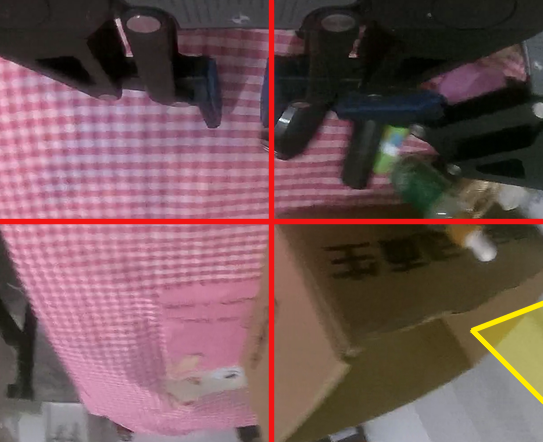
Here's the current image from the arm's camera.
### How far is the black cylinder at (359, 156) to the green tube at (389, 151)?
It comes to 1.0 inches.

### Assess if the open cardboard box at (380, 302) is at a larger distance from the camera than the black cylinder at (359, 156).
No.

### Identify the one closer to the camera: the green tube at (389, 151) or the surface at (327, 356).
Going with the surface at (327, 356).

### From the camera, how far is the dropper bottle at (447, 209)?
About 7.4 inches from the camera.

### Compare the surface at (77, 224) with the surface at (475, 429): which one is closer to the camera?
It looks like the surface at (77, 224) is nearer.

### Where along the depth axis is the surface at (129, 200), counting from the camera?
I'd say 7.1 inches.

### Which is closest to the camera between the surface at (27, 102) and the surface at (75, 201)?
Pretty sure it's the surface at (27, 102).

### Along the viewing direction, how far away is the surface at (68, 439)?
Its depth is about 42.2 inches.

